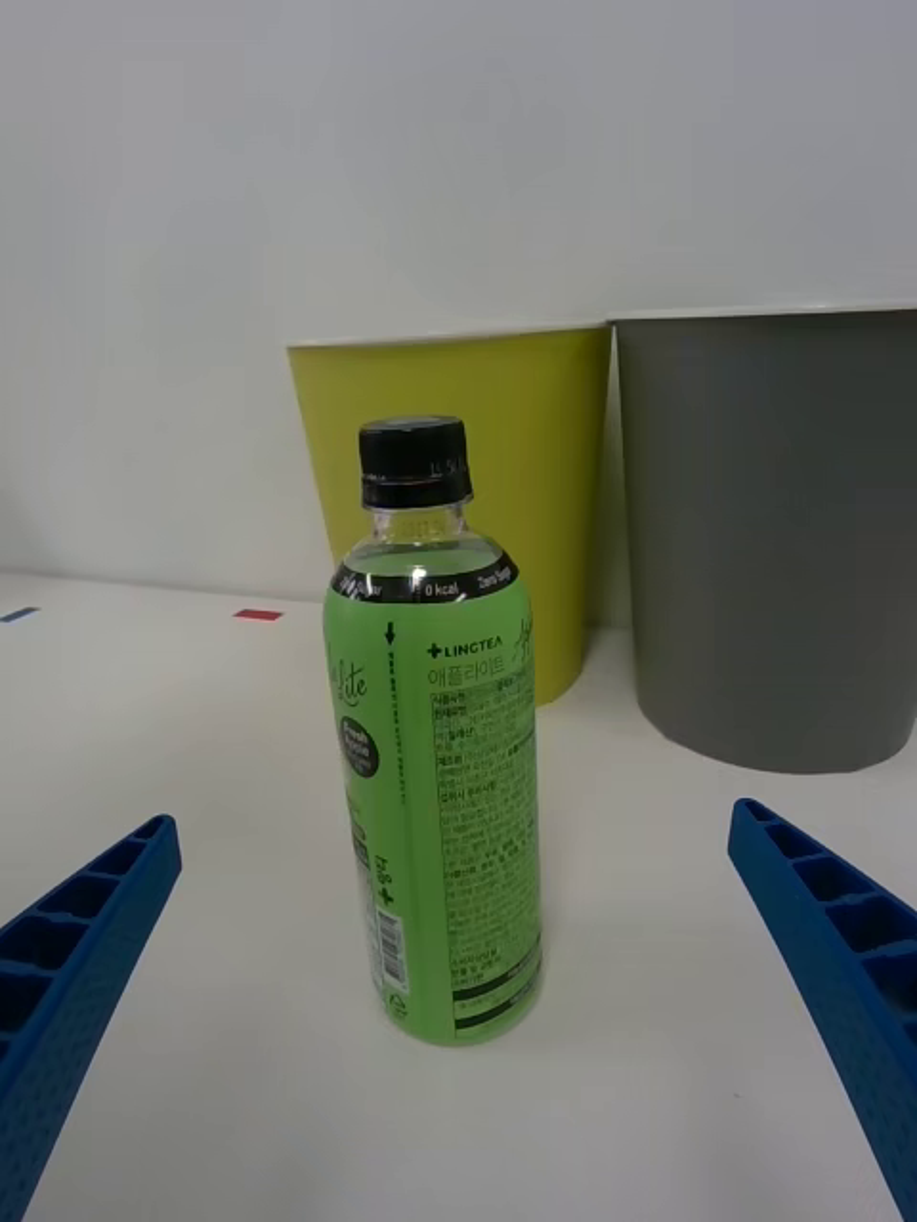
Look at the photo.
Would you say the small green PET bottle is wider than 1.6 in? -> yes
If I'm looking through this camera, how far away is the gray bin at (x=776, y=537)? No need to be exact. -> 14 in
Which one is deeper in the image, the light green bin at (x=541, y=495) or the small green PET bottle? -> the light green bin
